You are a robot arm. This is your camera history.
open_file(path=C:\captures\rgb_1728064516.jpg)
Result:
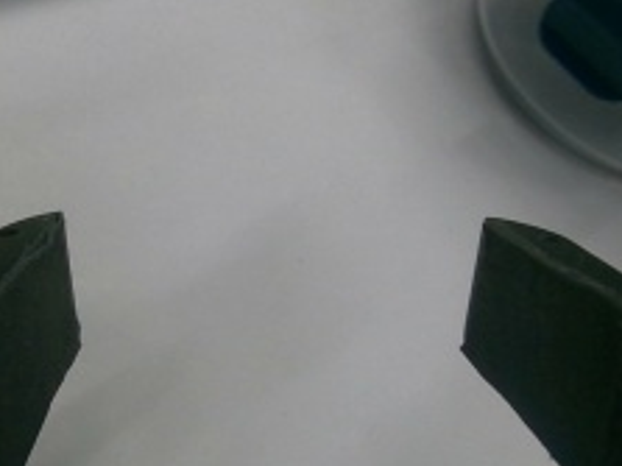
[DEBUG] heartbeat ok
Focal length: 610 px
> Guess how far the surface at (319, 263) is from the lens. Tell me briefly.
Depth: 0.180 m.
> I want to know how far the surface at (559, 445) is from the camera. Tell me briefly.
About 0.090 m.
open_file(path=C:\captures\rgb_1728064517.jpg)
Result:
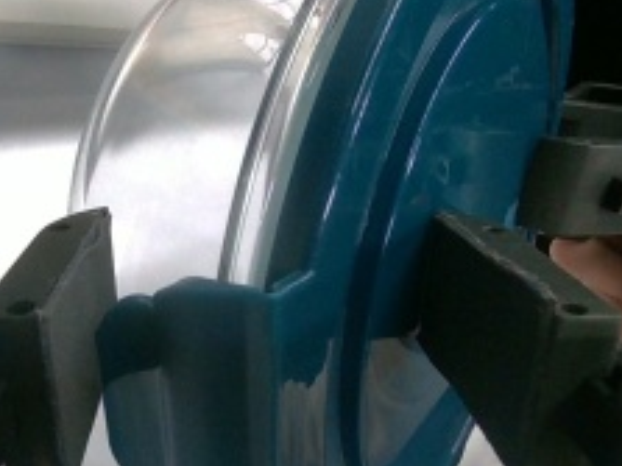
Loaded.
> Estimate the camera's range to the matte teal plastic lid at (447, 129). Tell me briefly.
Around 0.115 m.
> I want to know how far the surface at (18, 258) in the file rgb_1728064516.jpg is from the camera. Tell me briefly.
Depth: 0.083 m.
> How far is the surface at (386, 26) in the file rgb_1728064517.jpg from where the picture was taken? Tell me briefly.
About 0.091 m.
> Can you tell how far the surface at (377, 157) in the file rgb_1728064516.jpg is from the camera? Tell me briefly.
About 0.210 m.
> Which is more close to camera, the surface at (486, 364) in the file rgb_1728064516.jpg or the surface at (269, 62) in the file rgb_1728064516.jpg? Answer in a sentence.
It's the surface at (486, 364) in the file rgb_1728064516.jpg.
